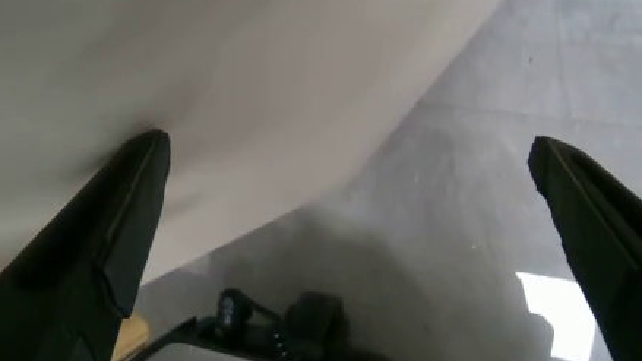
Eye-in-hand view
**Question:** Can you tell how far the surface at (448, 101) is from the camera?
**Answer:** 63.8 cm

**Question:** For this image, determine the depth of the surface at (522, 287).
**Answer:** 63.4 cm

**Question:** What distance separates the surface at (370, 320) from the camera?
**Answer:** 71.0 cm

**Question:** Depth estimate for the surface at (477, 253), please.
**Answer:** 64.5 cm

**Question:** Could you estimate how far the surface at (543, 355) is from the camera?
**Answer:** 64.4 cm

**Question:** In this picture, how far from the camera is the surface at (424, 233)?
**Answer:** 66.6 cm

